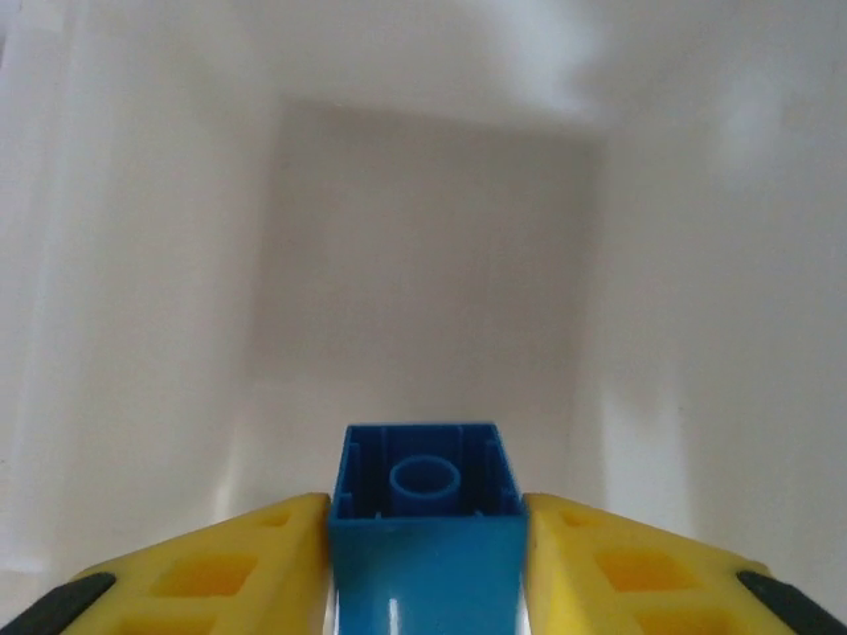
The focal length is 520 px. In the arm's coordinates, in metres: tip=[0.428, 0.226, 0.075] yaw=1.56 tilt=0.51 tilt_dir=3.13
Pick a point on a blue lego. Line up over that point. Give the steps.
Blue lego: at (424, 494)
Going straight down, the gripper lands at: (427, 519)
Gap right in the picture ≈ 0.000 m
Gap up in the picture ≈ 0.003 m
Picture right, in the arm's axes = (cos(yaw), sin(yaw)) = (cos(1.56), sin(1.56)) = (0.011, 1.000)
Picture up, in the arm's axes = (-sin(yaw), cos(yaw)) = (-1.000, 0.011)
Move = gap right * picture right + gap up * picture up = 0.000 * (0.011, 1.000) + 0.003 * (-1.000, 0.011) = (-0.003, 0.000) m
Goal = tip + move = (0.428, 0.226) + (-0.003, 0.000) = (0.425, 0.226) m
Length of the move = sqrt((-0.003)^2 + 0.000^2) = 0.003 m
Lined up to begin with (within 0.02 m)? 0.003 < 0.02, so yes
